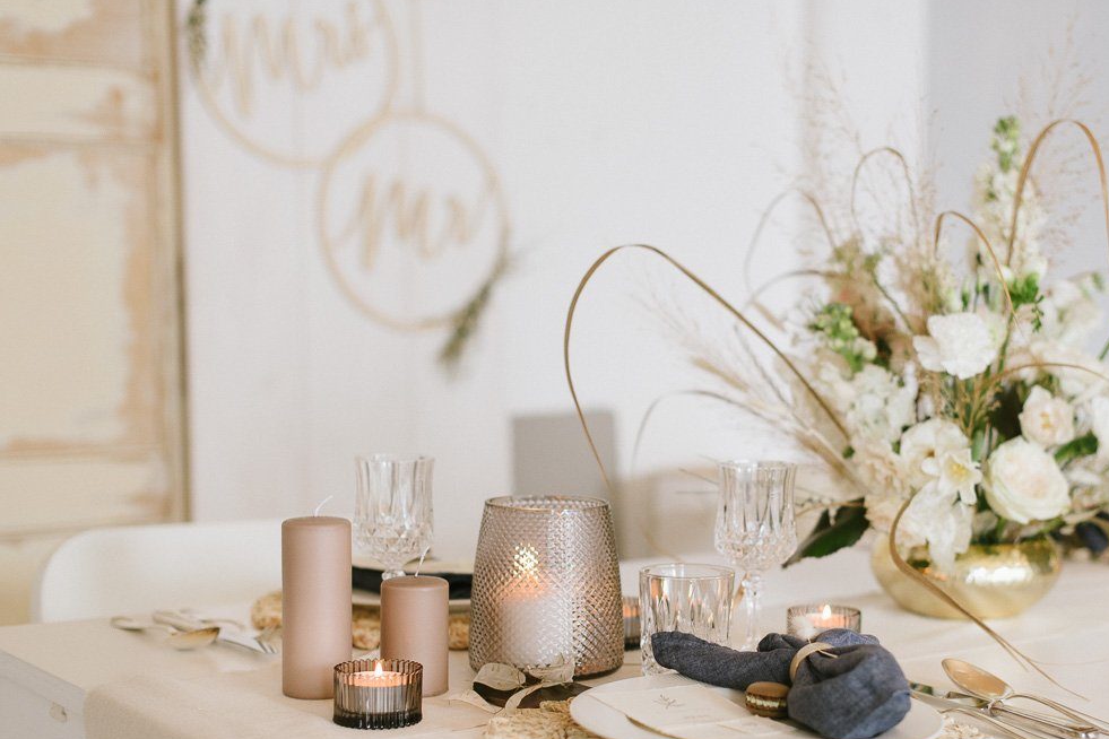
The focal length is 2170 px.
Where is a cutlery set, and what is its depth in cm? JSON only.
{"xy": [1015, 719], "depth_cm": 166.4}
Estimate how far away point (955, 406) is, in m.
2.04
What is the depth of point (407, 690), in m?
1.63
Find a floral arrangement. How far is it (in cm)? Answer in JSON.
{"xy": [1006, 389], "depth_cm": 209.4}
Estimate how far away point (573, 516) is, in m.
1.77
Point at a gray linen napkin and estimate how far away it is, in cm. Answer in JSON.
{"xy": [819, 686], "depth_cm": 151.8}
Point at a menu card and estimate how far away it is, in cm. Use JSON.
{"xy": [719, 722], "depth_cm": 156.1}
